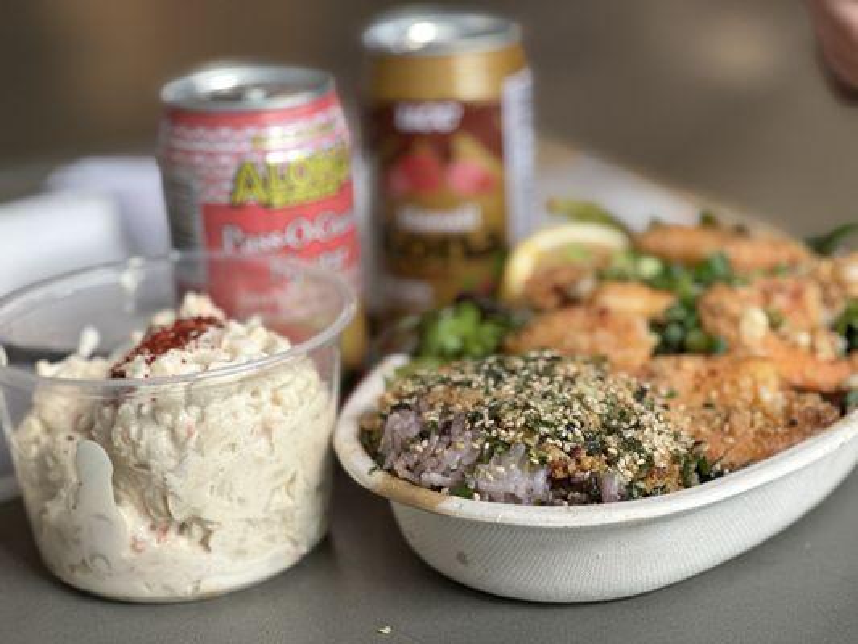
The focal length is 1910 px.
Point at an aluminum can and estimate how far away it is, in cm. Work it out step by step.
Position in the image: (446, 150)
Edges: (446, 301), (449, 12)
Span in the image = sqrt((449 - 446)^2 + (301 - 12)^2) = 289 px
Actual span: about 11.0 cm
Distance = focal length * actual span / span in the image = 1910 * 11.0 / 289 = 72.7 cm
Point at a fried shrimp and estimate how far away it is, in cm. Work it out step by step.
Position in the image: (738, 404)
Edges: (638, 374), (825, 427)
Span in the image = sqrt((825 - 638)^2 + (427 - 374)^2) = 194 px
Actual span: about 6.2 cm
Distance = focal length * actual span / span in the image = 1910 * 6.2 / 194 = 61.0 cm
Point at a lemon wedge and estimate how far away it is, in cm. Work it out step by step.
Position in the image: (556, 251)
Edges: (501, 280), (615, 227)
Span in the image = sqrt((615 - 501)^2 + (280 - 227)^2) = 126 px
Actual span: about 4.7 cm
Distance = focal length * actual span / span in the image = 1910 * 4.7 / 126 = 71.2 cm
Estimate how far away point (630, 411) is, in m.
0.59
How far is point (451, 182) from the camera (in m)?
0.72
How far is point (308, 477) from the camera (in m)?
0.60
